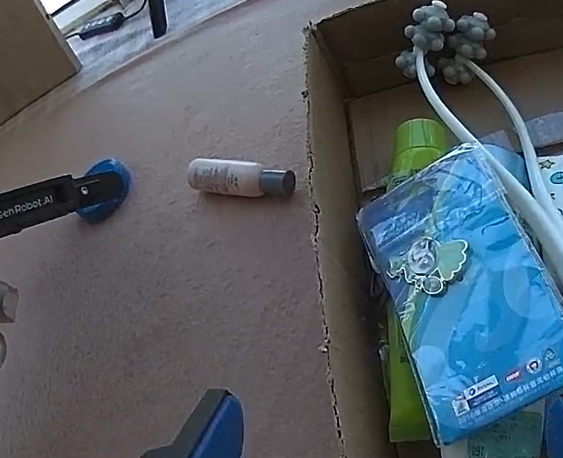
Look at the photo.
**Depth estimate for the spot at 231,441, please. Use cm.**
Around 10.1 cm

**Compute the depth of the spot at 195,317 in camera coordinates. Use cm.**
Around 29.6 cm

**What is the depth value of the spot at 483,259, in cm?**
Around 18.1 cm

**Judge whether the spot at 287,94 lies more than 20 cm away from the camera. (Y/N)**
Y

